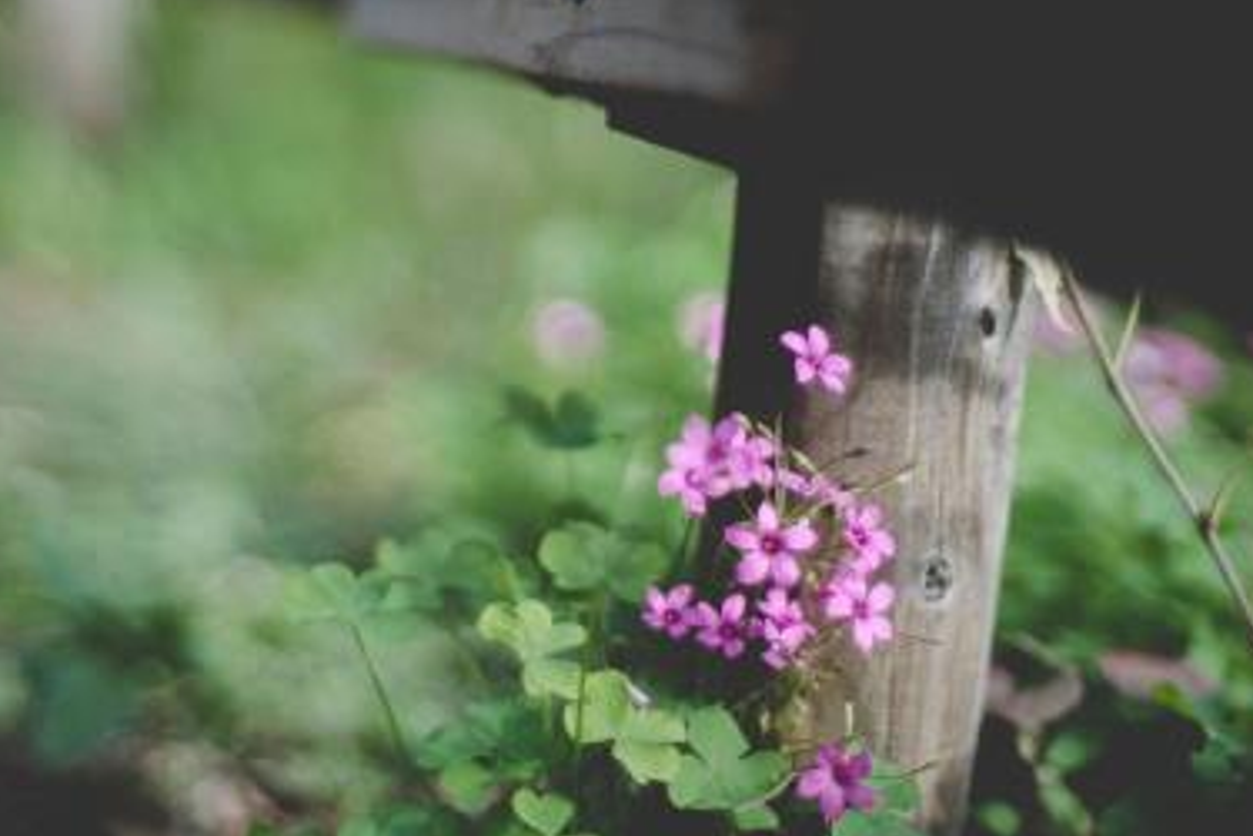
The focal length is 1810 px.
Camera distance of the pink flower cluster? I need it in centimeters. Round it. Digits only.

67

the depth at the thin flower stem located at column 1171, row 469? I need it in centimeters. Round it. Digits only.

71

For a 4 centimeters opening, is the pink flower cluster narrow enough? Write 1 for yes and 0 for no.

0

